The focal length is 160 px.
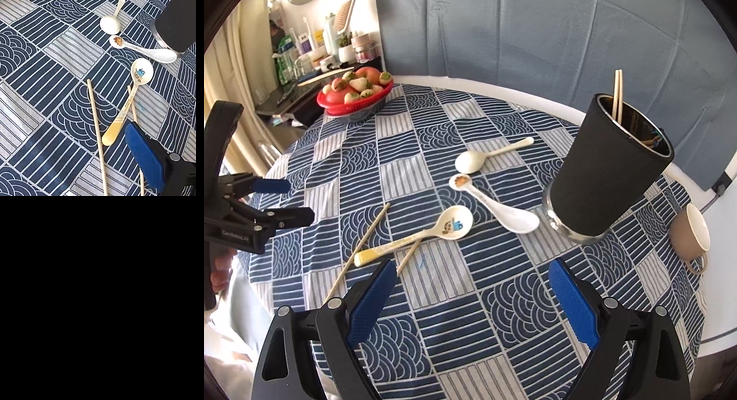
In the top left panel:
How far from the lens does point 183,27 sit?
0.275 m

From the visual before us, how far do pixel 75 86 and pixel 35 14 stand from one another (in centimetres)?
15.2

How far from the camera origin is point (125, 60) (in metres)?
0.270

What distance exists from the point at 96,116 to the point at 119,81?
73 millimetres

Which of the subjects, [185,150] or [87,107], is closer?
[87,107]

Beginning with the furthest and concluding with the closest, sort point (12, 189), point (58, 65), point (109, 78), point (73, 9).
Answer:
point (73, 9) → point (109, 78) → point (58, 65) → point (12, 189)

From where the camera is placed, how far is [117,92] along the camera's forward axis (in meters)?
0.239

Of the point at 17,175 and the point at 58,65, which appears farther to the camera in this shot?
the point at 58,65

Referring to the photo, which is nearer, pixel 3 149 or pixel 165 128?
pixel 3 149

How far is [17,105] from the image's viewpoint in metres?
0.176

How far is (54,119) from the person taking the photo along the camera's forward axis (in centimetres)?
19.0

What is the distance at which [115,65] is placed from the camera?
25.6cm

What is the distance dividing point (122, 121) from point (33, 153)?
120 millimetres

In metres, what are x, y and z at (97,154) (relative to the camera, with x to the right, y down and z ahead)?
(0.002, 0.072, 0.196)

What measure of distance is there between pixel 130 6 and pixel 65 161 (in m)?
0.377

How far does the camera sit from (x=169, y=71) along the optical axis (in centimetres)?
30.9

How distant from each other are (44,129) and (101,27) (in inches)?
8.13

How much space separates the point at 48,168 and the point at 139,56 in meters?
0.241

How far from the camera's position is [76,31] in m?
0.251

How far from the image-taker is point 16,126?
0.168m

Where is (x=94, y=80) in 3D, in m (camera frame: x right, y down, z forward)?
(-0.006, -0.026, 0.231)

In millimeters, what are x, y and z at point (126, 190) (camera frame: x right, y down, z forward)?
(47, 128, 192)

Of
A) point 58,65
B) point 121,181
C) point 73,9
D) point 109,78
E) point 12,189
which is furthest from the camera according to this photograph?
point 73,9
